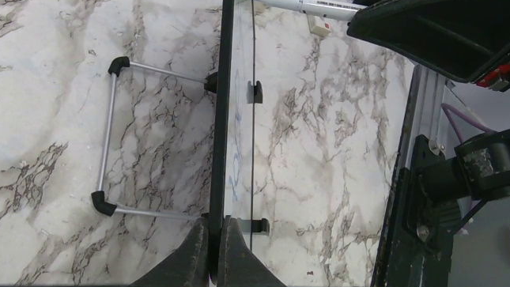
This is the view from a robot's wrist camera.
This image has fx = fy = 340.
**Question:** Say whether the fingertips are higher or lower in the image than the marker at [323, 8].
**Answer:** Lower.

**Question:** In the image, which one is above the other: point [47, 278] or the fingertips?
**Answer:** The fingertips.

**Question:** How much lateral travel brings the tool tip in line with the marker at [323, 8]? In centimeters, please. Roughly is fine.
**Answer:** Right by 6cm.

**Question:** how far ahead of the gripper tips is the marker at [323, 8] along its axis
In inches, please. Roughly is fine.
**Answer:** 5in.

